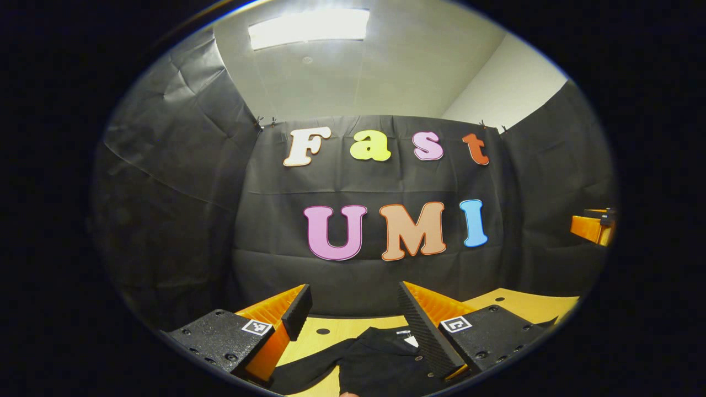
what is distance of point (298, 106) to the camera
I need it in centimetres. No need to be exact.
That's 216 cm.
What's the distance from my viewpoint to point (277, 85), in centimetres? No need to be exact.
The depth is 166 cm.
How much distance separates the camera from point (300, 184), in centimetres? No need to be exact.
89 cm.
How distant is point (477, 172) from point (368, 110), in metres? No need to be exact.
Best guess: 2.13 m.
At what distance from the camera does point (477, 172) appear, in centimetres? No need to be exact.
The depth is 85 cm.
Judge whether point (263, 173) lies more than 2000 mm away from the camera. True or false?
false
